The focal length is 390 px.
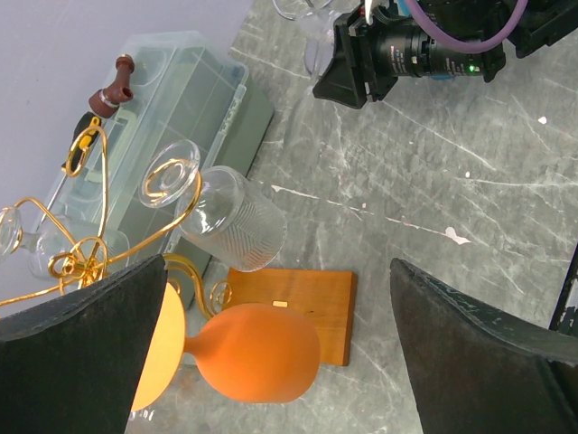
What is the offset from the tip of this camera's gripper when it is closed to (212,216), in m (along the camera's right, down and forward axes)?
(-0.051, -0.019, 0.139)

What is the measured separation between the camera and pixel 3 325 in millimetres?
83

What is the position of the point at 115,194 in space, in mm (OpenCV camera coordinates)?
(-234, -30, 526)

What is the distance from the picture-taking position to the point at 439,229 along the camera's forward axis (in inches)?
19.52

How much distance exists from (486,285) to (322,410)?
0.256m

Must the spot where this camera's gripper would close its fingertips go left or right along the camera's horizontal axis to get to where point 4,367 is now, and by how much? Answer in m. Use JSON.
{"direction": "left", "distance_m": 0.044}

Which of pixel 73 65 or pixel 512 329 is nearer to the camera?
pixel 512 329

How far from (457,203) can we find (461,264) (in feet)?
0.258

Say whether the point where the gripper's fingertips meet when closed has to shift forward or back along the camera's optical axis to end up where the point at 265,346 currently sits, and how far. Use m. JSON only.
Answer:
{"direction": "forward", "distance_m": 0.140}

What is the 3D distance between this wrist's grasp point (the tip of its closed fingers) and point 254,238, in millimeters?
170

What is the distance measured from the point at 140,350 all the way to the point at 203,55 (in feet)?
1.726

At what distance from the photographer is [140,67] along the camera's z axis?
0.596 metres

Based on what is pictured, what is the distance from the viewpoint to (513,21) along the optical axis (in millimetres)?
323

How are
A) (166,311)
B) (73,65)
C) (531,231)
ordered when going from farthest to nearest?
(73,65)
(531,231)
(166,311)

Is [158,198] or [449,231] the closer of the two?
[158,198]

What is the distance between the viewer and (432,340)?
10.3cm

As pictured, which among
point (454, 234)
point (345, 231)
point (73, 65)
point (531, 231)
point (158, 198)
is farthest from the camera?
point (73, 65)

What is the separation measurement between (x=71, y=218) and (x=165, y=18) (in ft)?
1.387

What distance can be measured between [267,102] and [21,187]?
429 millimetres

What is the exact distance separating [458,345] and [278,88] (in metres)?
0.706

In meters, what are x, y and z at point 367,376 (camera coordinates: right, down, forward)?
(0.097, 0.199, 0.482)

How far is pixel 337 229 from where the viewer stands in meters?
0.573

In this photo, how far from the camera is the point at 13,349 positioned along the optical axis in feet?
0.227

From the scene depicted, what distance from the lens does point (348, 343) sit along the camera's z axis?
1.633 feet

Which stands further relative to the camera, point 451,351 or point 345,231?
point 345,231

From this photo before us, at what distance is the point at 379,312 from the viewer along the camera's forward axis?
0.500 meters

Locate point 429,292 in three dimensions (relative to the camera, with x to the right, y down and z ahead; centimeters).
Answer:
(3.8, 2.1, 10.6)
